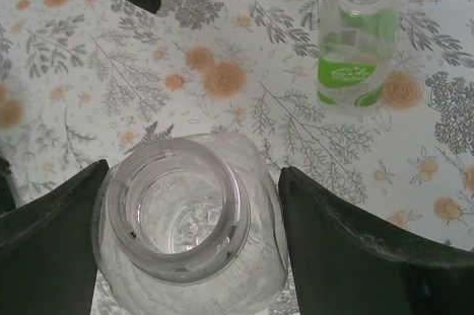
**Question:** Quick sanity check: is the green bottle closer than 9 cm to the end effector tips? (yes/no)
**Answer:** no

